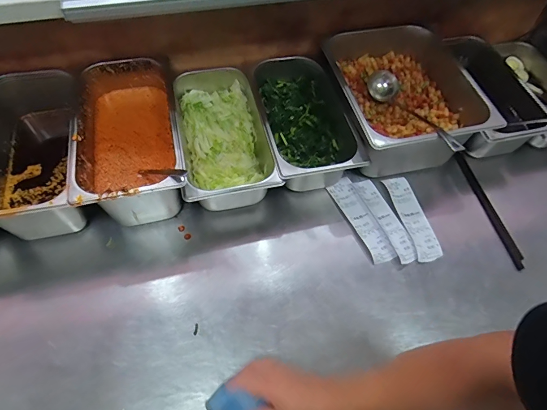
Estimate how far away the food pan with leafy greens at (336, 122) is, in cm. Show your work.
Edge pixels: (283, 57), (331, 185)
Real size ≈ 28.7 cm
Size in pixels = sqrt((331 - 283)^2 + (185 - 57)^2) = 137 px
Focal length ≈ 360 px
Distance from the camera = focal length * real size / size in pixels = 360 * 28.7 / 137 = 75.4 cm
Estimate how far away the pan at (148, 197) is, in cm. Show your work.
Edge pixels: (125, 59), (125, 226)
Real size ≈ 30.9 cm
Size in pixels = 226 - 59 = 167 px
Distance from the camera = focal length * real size / size in pixels = 360 * 30.9 / 167 = 66.6 cm
